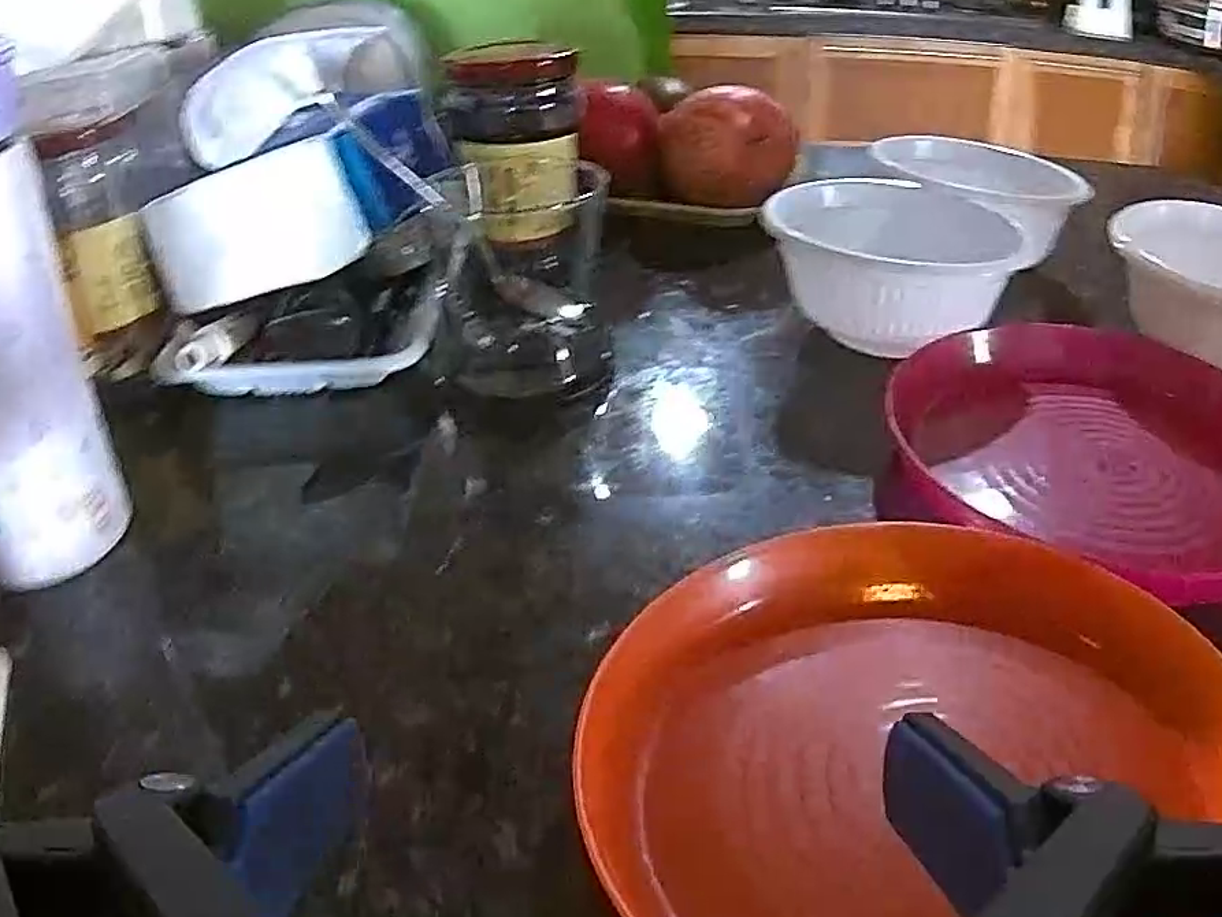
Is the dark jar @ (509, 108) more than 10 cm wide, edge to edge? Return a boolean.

false

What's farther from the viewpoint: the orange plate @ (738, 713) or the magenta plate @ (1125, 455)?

Looks like the magenta plate.

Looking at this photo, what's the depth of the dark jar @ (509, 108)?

About 44.9 cm from the camera.

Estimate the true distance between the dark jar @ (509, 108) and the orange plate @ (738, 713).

My estimate is 30.9 cm.

